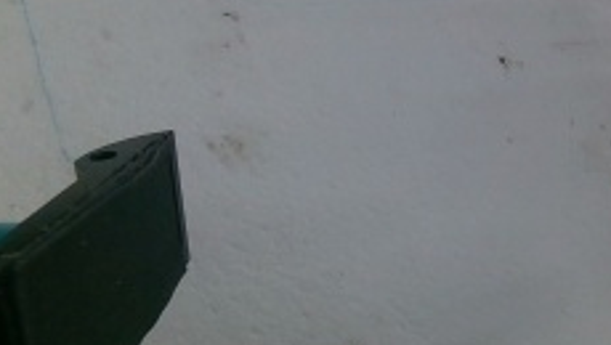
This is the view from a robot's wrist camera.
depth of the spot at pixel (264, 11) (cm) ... 21
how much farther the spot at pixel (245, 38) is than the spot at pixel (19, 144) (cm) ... 4
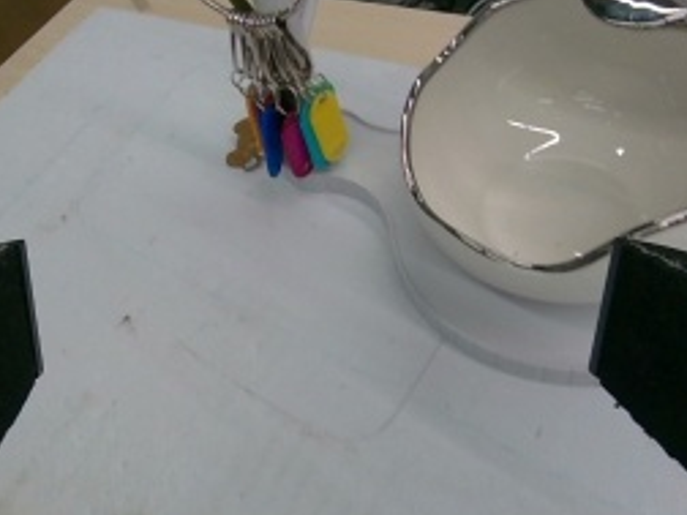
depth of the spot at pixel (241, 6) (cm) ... 29
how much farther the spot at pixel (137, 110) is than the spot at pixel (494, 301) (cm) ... 16
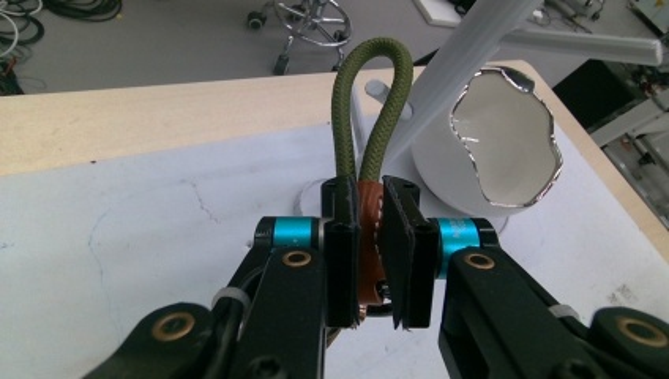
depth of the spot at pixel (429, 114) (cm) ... 17
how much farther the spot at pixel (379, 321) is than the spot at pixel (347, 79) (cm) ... 13
